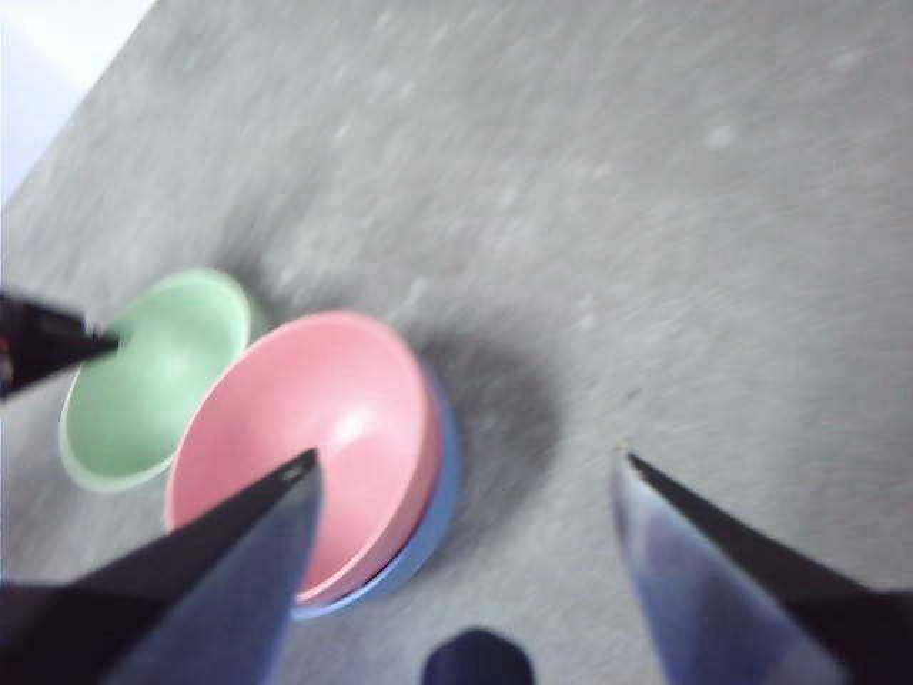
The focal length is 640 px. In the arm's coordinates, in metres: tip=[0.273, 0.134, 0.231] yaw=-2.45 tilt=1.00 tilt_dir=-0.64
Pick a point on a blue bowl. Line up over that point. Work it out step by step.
Blue bowl: pixel (430, 521)
Going straight down, the gripper lands at: (623, 640)
Gap right in the picture ≈ -0.074 m
Gap up in the picture ≈ 0.043 m
Picture right, in the arm's axes = (cos(yaw), sin(yaw)) = (cos(-2.45), sin(-2.45)) = (-0.770, -0.638)
Picture up, in the arm's axes = (-sin(yaw), cos(yaw)) = (0.638, -0.770)
Move = gap right × picture right + gap up × picture up = -0.074 × (-0.770, -0.638) + 0.043 × (0.638, -0.770) = (0.084, 0.014) m
New position = tip + move = (0.273, 0.134) + (0.084, 0.014) = (0.357, 0.148) m
Distance to move = √(0.084² + 0.014²) = 0.085 m
Already lined up (within 0.02 m)? 0.085 ≥ 0.02, so no
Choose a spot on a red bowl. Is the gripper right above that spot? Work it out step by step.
Red bowl: pixel (321, 430)
Going straight down, the gripper lands at: (623, 640)
Gap right in the picture ≈ -0.160 m
Gap up in the picture ≈ 0.117 m
Picture right, in the arm's axes = (cos(yaw), sin(yaw)) = (cos(-2.45), sin(-2.45)) = (-0.770, -0.638)
Picture up, in the arm's axes = (-sin(yaw), cos(yaw)) = (0.638, -0.770)
Move = gap right × picture right + gap up × picture up = -0.160 × (-0.770, -0.638) + 0.117 × (0.638, -0.770) = (0.198, 0.012) m
New position = tip + move = (0.273, 0.134) + (0.198, 0.012) = (0.471, 0.146) m
Distance to move = √(0.198² + 0.012²) = 0.198 m
Lined up (within 0.02 m)? 0.198 ≥ 0.02, so no
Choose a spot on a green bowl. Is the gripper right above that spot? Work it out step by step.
Green bowl: pixel (150, 371)
Going straight down, the gripper lands at: (623, 640)
Gap right in the picture ≈ -0.313 m
Gap up in the picture ≈ 0.188 m
Picture right, in the arm's axes = (cos(yaw), sin(yaw)) = (cos(-2.45), sin(-2.45)) = (-0.770, -0.638)
Picture up, in the arm's axes = (-sin(yaw), cos(yaw)) = (0.638, -0.770)
Move = gap right × picture right + gap up × picture up = -0.313 × (-0.770, -0.638) + 0.188 × (0.638, -0.770) = (0.361, 0.055) m
New position = tip + move = (0.273, 0.134) + (0.361, 0.055) = (0.634, 0.189) m
Distance to move = √(0.361² + 0.055²) = 0.365 m
Lined up (within 0.02 m)? 0.365 ≥ 0.02, so no
